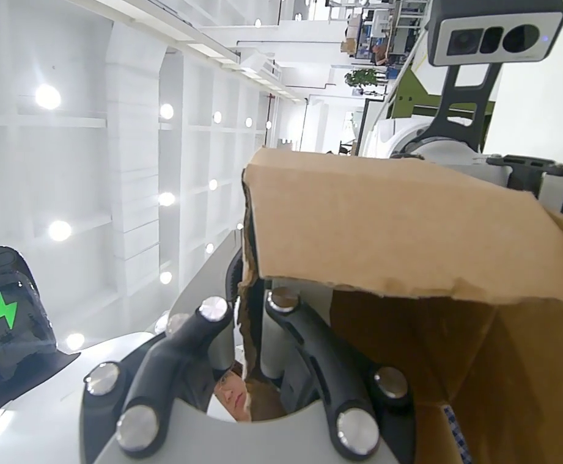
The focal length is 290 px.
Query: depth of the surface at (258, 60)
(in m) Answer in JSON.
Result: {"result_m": 4.716}
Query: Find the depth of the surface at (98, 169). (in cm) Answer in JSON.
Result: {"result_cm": 398.9}
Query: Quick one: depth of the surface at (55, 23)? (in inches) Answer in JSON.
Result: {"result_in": 122.5}
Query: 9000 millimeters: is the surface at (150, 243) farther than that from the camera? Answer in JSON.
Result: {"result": false}
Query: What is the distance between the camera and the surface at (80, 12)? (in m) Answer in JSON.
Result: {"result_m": 3.314}
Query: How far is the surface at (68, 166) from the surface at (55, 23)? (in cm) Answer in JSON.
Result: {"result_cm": 175.1}
